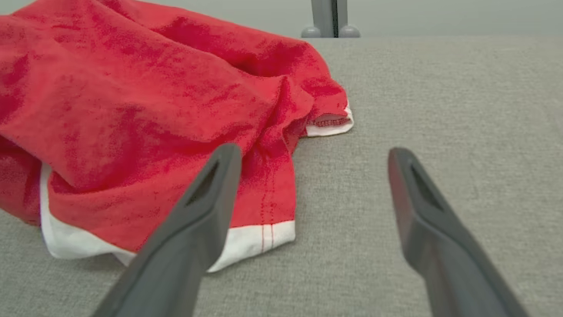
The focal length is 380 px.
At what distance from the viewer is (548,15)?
0.553 metres

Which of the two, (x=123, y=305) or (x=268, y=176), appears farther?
(x=268, y=176)

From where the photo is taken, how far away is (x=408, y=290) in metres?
0.173

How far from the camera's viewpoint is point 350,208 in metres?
0.210

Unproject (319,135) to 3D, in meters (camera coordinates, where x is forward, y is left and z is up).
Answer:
(0.257, -0.026, 0.016)

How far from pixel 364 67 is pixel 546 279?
0.713 ft

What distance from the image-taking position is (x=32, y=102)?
0.591 ft

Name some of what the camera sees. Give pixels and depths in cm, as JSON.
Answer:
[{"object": "table", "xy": [558, 171], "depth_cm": 20.6}, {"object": "garment", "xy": [135, 87], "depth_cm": 20.3}]

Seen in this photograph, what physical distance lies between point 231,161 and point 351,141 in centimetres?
16.2

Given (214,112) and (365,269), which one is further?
(214,112)

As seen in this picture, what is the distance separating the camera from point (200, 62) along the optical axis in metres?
0.219

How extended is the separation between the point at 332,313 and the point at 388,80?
198 mm

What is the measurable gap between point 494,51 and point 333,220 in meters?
0.248

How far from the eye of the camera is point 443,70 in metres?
0.307

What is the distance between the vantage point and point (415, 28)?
2.058 ft

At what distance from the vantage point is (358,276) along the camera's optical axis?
18.2cm

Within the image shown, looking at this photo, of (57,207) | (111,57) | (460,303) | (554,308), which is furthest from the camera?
(111,57)

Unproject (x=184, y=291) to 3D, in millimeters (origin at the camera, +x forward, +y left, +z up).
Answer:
(74, 18, -25)
